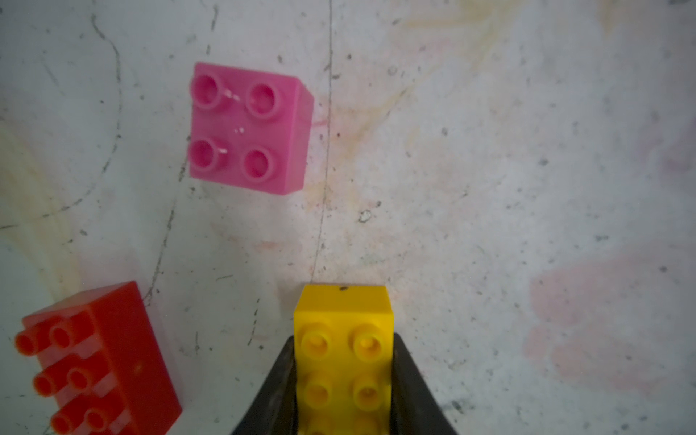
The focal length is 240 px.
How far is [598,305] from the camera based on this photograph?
8.7 cm

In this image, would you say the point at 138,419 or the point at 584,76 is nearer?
the point at 584,76

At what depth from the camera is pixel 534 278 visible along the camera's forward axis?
0.289 feet

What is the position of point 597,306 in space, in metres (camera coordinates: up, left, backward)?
(-0.032, -0.091, -0.087)

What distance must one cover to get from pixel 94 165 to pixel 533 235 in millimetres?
171

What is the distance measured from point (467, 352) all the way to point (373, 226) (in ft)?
0.197

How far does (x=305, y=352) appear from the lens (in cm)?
7.6

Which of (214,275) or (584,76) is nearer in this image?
(584,76)

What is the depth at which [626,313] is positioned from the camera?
0.086 m

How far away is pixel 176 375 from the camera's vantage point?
0.369 feet

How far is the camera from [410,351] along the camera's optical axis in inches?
3.84

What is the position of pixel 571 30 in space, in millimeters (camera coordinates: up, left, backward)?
(52, -71, -75)

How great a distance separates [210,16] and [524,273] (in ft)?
0.463

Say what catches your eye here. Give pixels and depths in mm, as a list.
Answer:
- red oblong brick [101, 361]: 93 mm
- yellow brick [343, 357]: 77 mm
- pink square brick [244, 128]: 71 mm

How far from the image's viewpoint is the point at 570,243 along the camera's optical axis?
85 millimetres

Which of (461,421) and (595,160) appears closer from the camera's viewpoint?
(595,160)

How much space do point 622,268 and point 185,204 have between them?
0.532ft

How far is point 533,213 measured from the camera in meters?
0.085
